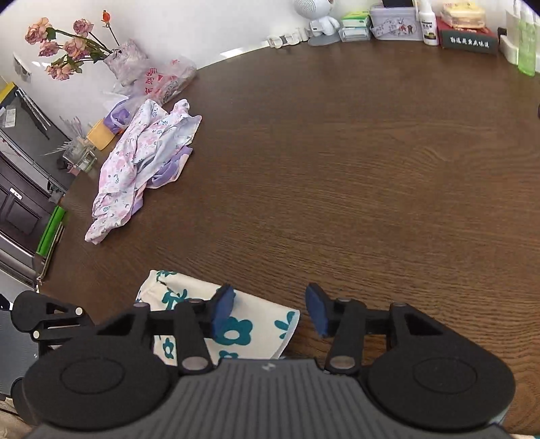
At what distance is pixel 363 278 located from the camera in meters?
0.160

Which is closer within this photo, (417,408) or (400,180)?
(417,408)

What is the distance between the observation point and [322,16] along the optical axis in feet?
1.121

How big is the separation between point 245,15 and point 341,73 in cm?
36.2

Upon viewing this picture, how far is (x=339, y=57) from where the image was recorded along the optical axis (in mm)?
330

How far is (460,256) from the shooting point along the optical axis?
5.28 inches

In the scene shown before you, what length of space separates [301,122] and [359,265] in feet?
0.612

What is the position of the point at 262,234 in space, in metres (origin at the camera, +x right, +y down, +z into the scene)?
(-0.007, 0.004, 0.215)

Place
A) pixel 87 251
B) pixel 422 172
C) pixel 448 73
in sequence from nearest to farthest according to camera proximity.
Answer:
pixel 422 172 → pixel 448 73 → pixel 87 251

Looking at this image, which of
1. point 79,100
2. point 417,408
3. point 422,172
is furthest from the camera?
point 79,100

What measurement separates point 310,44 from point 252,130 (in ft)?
0.929

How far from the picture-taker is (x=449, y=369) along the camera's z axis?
0.145 feet

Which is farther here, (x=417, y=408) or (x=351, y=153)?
(x=351, y=153)

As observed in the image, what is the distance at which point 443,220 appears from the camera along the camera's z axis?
0.496 feet

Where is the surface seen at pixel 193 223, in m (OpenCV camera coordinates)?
(-0.083, -0.006, 0.262)

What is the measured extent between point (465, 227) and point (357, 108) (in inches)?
6.96

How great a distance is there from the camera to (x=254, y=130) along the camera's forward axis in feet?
0.998

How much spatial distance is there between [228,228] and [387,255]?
0.143m

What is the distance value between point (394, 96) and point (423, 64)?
103mm

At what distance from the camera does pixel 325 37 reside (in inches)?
14.83

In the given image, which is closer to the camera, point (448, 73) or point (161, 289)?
point (161, 289)

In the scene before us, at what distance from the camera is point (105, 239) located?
34.4 cm

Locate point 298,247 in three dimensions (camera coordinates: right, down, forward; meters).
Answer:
(0.022, 0.013, 0.194)
